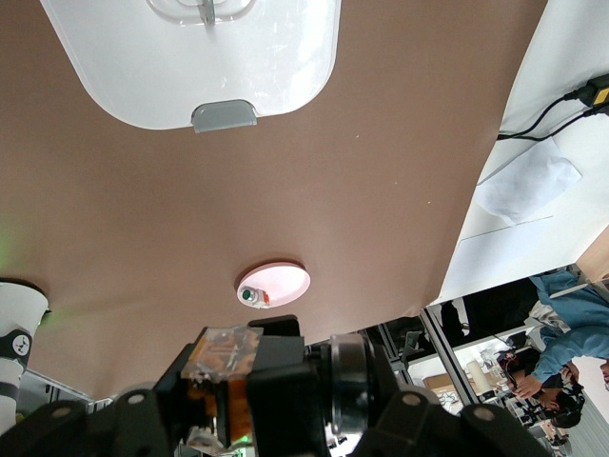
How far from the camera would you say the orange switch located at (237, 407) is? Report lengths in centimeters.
12.1 centimeters
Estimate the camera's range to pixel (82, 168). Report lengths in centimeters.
55.5 centimeters
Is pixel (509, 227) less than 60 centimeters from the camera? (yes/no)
no
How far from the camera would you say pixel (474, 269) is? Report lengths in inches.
46.9 inches
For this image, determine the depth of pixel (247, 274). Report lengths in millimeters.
864 millimeters
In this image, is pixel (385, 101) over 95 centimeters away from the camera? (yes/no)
no
